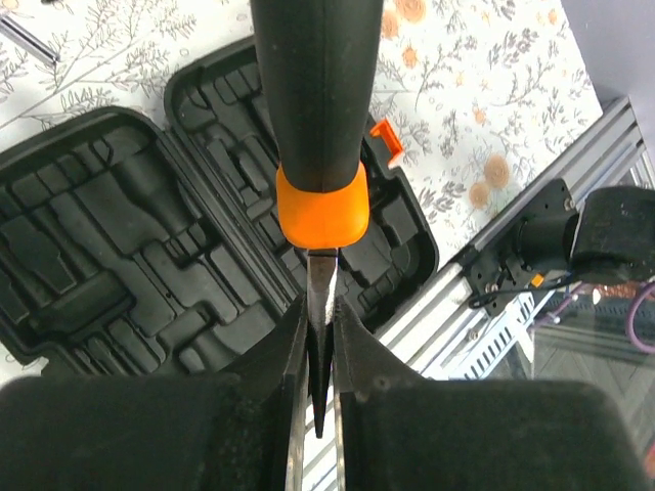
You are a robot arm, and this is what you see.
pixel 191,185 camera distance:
28 centimetres.
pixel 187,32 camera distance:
30 centimetres.
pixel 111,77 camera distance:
28 centimetres.
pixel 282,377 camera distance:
7 centimetres.
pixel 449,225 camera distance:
42 centimetres.
